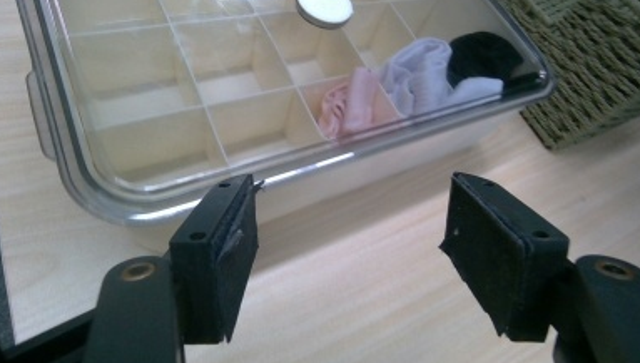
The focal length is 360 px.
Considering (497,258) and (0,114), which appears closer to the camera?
(497,258)

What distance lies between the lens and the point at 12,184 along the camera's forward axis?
0.20 meters

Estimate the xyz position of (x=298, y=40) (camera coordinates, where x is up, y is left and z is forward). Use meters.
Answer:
(0.110, 0.017, 0.281)

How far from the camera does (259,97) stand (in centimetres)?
21.5

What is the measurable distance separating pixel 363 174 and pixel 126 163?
0.465ft

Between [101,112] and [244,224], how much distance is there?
19.7cm

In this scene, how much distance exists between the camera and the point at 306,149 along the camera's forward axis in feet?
0.57

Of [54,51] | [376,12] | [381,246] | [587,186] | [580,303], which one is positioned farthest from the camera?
[587,186]

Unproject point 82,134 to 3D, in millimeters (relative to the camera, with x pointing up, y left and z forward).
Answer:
(19, 97, 146)

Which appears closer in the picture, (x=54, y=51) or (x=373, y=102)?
(x=54, y=51)

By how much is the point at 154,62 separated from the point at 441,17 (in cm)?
24.0

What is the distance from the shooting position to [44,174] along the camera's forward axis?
0.21 metres

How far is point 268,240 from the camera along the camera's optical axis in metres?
0.23

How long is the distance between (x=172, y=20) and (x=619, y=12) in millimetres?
314

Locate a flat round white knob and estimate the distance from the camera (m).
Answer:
(323, 4), 0.215 m

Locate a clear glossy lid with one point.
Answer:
(131, 84)

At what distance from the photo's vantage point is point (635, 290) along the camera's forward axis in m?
0.06

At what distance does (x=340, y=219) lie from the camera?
0.24m

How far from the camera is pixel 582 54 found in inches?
11.46
